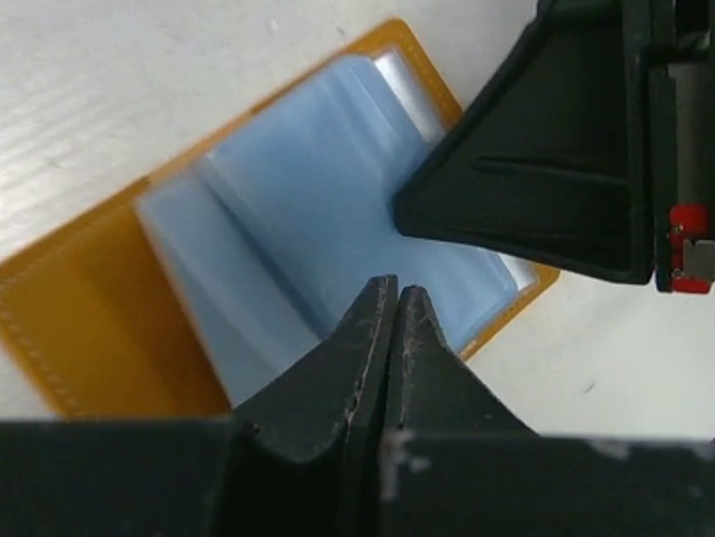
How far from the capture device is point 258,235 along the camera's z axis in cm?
19.6

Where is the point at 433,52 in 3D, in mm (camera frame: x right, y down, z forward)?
(25, -71, 223)

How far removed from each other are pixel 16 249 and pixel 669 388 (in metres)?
0.23

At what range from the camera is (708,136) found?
0.420 ft

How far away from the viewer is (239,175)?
19.4cm

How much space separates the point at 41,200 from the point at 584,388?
0.606ft

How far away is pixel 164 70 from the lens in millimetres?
194

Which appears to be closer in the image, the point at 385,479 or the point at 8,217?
the point at 385,479

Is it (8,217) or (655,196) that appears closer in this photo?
(655,196)

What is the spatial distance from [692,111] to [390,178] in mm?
99

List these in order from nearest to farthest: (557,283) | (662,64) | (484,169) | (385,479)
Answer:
(385,479) → (662,64) → (484,169) → (557,283)

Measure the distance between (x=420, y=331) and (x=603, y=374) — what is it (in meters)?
0.16

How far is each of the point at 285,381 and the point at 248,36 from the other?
0.14 meters

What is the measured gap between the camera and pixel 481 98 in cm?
16.8

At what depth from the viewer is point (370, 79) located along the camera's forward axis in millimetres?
206

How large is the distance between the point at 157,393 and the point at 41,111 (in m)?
0.08

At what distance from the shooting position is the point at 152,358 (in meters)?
0.20

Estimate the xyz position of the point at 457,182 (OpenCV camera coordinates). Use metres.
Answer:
(0.027, -0.023, 0.186)

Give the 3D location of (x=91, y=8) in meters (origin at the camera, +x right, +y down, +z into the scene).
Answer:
(-0.070, -0.069, 0.187)

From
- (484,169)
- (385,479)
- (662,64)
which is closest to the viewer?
(385,479)

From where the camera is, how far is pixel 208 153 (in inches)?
7.56

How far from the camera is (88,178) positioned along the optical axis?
0.19 m
